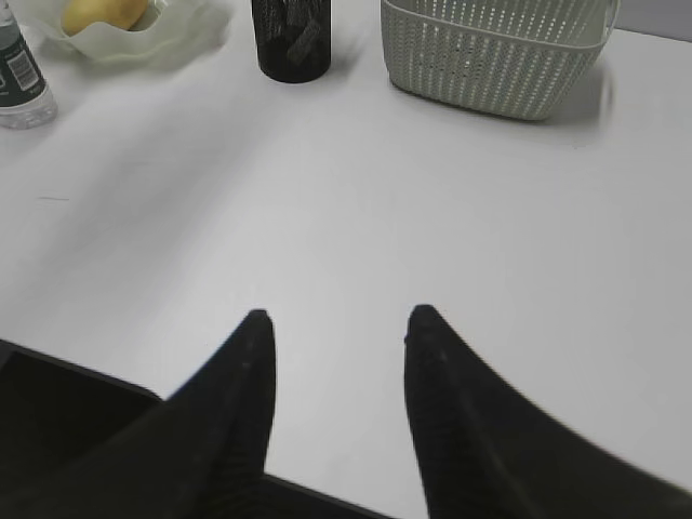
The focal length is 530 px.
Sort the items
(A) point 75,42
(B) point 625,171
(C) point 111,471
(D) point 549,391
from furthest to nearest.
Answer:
(A) point 75,42 > (B) point 625,171 > (D) point 549,391 > (C) point 111,471

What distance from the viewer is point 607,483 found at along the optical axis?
6.0 cm

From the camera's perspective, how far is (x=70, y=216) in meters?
0.412

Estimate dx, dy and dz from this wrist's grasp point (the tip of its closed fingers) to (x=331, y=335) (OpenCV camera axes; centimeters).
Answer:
(-1.0, 3.9, 23.4)

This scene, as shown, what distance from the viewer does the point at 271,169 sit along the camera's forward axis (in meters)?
0.447

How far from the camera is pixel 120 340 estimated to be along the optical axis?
0.351 metres

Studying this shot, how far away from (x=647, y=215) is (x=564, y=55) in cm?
14.3

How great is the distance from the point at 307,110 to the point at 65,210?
220 millimetres

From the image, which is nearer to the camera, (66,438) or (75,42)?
(66,438)

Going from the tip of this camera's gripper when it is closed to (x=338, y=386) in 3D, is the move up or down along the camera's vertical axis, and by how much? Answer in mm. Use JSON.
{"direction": "down", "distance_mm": 67}

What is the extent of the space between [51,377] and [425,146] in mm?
332

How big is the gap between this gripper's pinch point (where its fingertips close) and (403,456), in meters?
0.216

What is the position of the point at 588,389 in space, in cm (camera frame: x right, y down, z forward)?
(15.1, 9.4, 33.6)

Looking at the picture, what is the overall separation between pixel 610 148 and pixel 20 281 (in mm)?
483

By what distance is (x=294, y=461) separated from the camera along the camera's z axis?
0.307 metres

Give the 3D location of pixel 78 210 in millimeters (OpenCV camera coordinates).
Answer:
(-210, -23, 416)

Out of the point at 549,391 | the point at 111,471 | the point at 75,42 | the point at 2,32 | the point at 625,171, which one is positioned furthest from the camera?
the point at 75,42

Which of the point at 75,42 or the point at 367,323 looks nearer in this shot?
the point at 367,323

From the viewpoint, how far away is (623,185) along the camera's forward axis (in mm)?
443

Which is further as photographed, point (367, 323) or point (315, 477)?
point (367, 323)

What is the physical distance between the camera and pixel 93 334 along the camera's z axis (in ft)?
1.156

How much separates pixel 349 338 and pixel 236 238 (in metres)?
0.120

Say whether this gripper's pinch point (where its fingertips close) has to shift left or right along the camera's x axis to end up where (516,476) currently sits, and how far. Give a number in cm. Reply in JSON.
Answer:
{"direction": "right", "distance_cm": 2.1}

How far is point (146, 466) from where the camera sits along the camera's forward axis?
0.211 feet

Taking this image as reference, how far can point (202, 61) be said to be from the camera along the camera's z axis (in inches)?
21.06

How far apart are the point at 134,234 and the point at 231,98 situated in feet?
0.558

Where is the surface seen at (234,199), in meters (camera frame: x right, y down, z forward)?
(-0.092, -0.032, 0.426)
